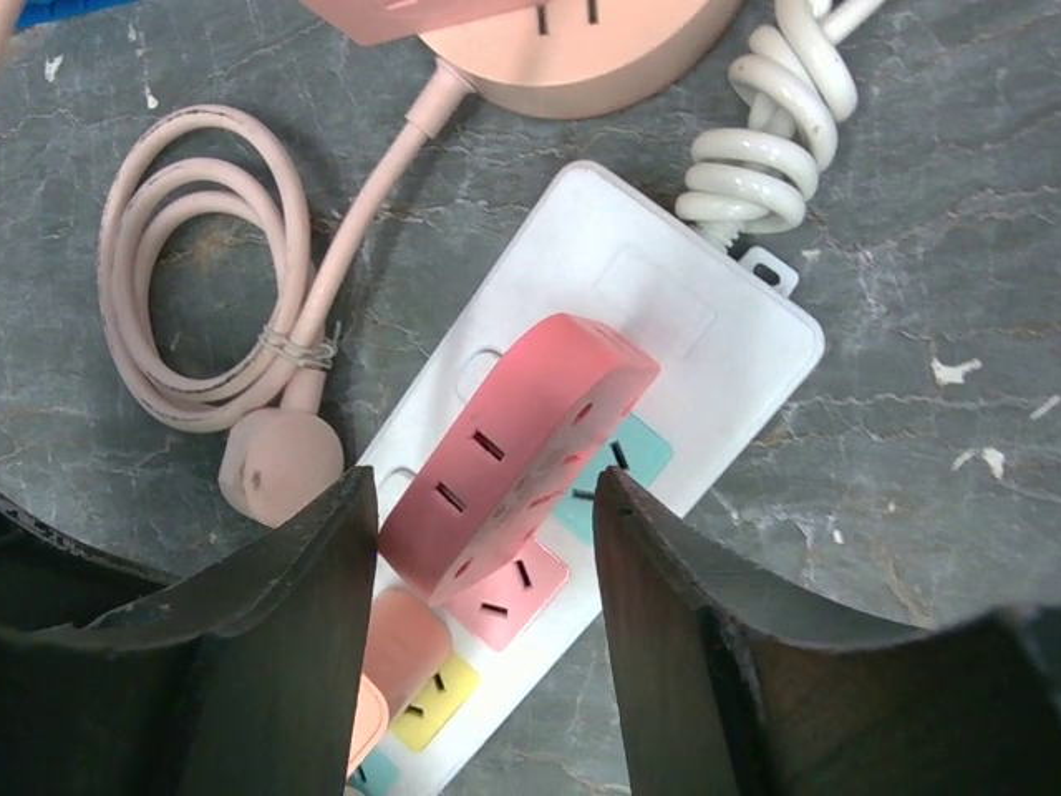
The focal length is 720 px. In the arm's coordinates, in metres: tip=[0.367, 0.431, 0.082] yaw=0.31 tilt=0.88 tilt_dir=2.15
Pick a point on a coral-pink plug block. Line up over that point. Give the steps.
Coral-pink plug block: pixel (557, 393)
Going straight down, the gripper lands at: (486, 480)
Gap right in the picture ≈ 0.017 m
Gap up in the picture ≈ 0.019 m
Picture right, in the arm's axes = (cos(yaw), sin(yaw)) = (cos(0.31), sin(0.31)) = (0.952, 0.305)
Picture up, in the arm's axes = (-sin(yaw), cos(yaw)) = (-0.305, 0.952)
Move = gap right × picture right + gap up × picture up = 0.017 × (0.952, 0.305) + 0.019 × (-0.305, 0.952) = (0.010, 0.023) m
Goal = tip + move = (0.367, 0.431) + (0.010, 0.023) = (0.377, 0.454) m
Length of the move = √(0.010² + 0.023²) = 0.025 m
Already lined up (within 0.02 m)? 0.025 ≥ 0.02, so no
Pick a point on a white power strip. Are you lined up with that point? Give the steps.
White power strip: pixel (607, 261)
Going straight down, the gripper lands at: (486, 480)
Gap right in the picture ≈ 0.019 m
Gap up in the picture ≈ 0.050 m
Picture right, in the arm's axes = (cos(yaw), sin(yaw)) = (cos(0.31), sin(0.31)) = (0.952, 0.305)
Picture up, in the arm's axes = (-sin(yaw), cos(yaw)) = (-0.305, 0.952)
Move = gap right × picture right + gap up × picture up = 0.019 × (0.952, 0.305) + 0.050 × (-0.305, 0.952) = (0.003, 0.053) m
Goal = tip + move = (0.367, 0.431) + (0.003, 0.053) = (0.370, 0.484) m
Length of the move = √(0.003² + 0.053²) = 0.053 m
Lined up (within 0.02 m)? 0.053 ≥ 0.02, so no
